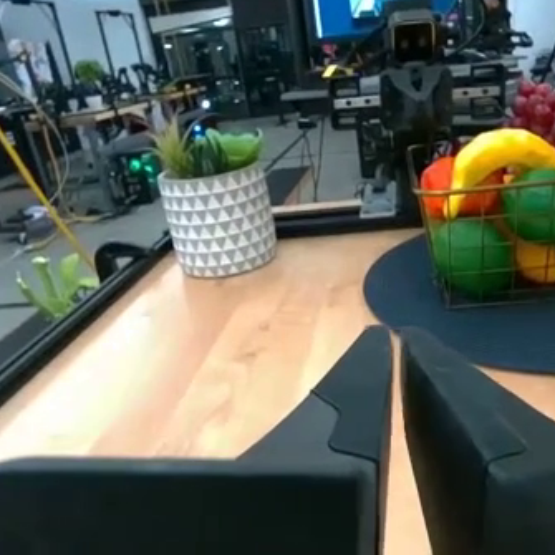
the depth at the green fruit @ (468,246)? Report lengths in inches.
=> 18.6 inches
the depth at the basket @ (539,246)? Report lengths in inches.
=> 19.0 inches
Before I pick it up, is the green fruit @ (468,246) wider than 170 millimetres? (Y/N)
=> N
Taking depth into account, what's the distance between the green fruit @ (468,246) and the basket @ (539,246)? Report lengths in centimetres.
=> 6.8 centimetres
